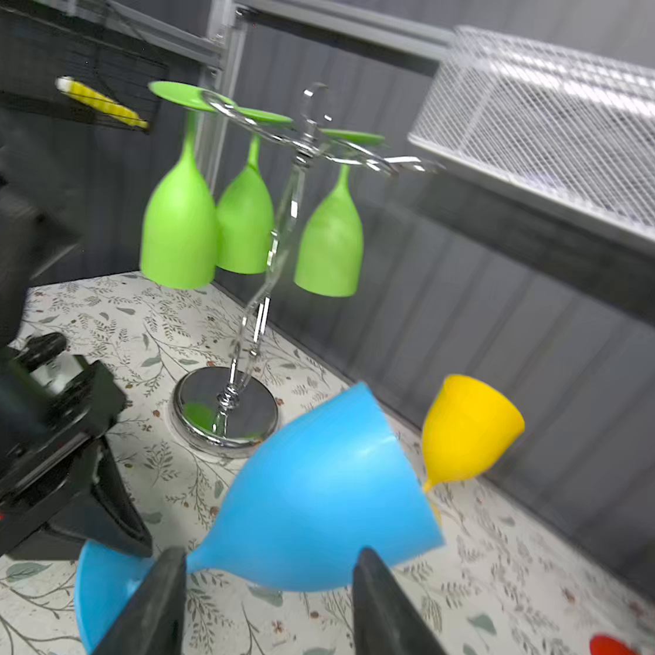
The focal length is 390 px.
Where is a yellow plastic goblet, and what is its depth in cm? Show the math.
Pixel: (472, 423)
Edge pixels: (444, 481), (493, 388)
Size in the image = √((493 − 444)² + (481 − 388)²) = 105 px
True size ≈ 11.1 cm
Distance = focal length × true size / size in the image = 390 × 11.1 / 105 = 41.2 cm
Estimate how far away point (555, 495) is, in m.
0.56
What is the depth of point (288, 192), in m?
0.38
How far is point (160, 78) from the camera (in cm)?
65.7
